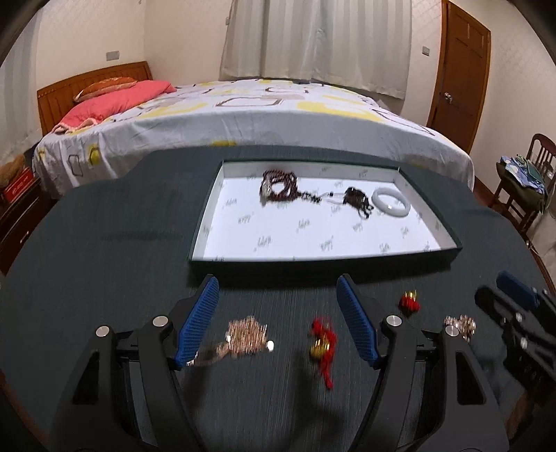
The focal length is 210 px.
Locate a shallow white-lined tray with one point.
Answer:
(209, 223)

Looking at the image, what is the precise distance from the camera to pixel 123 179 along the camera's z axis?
1.160 ft

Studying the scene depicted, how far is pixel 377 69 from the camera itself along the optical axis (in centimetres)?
134.9

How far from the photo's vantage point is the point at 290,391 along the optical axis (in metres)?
0.13

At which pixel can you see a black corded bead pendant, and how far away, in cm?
(356,202), 30.9 cm

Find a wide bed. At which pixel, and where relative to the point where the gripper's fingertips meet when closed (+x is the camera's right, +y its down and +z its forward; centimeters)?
(278,118), offset (0.0, -31.2, 38.3)

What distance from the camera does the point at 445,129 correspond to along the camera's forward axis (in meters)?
1.63

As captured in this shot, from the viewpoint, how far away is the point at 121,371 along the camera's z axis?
2.03 inches

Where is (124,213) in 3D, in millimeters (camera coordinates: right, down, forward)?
(-244, -18, 277)

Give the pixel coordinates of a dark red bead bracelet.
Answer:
[280,188]

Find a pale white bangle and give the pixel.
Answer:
(391, 207)

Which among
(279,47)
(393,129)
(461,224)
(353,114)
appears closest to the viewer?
(461,224)

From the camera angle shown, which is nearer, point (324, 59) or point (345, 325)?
point (345, 325)

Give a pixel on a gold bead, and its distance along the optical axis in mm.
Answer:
(323, 342), 150 mm

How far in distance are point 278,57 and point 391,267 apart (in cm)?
186.4

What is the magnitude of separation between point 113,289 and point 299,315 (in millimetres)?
205

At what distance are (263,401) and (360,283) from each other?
0.494 ft

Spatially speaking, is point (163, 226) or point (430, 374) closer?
point (430, 374)

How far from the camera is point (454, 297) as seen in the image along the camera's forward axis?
0.19 meters

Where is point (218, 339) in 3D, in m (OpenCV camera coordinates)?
(-0.052, 0.099, 0.160)

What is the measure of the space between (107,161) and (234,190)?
626 mm

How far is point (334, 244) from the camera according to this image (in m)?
0.25

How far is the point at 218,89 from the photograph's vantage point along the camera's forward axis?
100.0 centimetres
